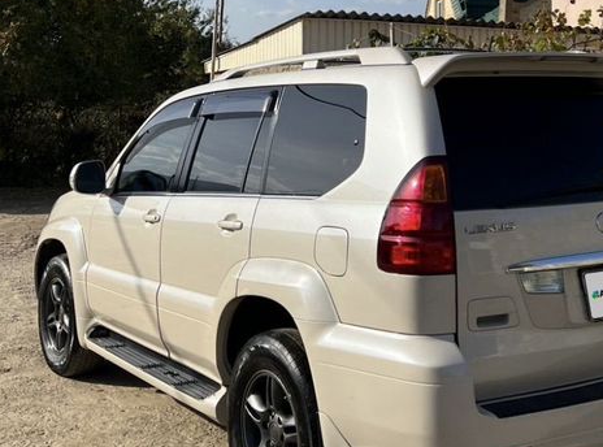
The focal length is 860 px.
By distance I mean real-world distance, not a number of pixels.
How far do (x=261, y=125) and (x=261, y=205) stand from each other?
0.46m

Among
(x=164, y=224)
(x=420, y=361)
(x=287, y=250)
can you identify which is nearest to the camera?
(x=420, y=361)

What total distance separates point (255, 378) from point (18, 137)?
54.3 ft

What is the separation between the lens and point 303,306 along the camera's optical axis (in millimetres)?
3244

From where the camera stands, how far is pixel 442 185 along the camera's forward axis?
298cm

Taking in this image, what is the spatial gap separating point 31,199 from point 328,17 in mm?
7996

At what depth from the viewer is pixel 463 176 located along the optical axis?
3.05 meters

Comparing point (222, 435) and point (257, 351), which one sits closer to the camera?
point (257, 351)

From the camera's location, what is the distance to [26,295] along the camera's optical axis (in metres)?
8.45

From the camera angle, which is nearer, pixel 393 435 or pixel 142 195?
pixel 393 435

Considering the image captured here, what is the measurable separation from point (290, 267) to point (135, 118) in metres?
16.7

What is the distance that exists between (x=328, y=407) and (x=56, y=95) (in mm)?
15895

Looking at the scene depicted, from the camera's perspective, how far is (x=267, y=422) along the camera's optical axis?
3595 mm

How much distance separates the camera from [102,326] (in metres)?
5.28

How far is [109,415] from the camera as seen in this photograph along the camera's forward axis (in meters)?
5.01

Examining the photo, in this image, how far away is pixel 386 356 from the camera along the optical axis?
9.55 ft

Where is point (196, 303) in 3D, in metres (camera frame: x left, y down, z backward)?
(0.49, 0.37, -4.03)

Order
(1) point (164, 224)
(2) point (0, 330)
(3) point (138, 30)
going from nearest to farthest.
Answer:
(1) point (164, 224)
(2) point (0, 330)
(3) point (138, 30)

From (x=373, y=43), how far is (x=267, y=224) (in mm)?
8280

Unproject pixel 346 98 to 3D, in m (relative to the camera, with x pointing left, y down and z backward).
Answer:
(-0.18, -0.50, -3.46)

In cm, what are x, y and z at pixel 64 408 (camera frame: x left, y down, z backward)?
(142, 111, -513)

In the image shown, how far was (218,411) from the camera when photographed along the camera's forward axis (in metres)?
3.90
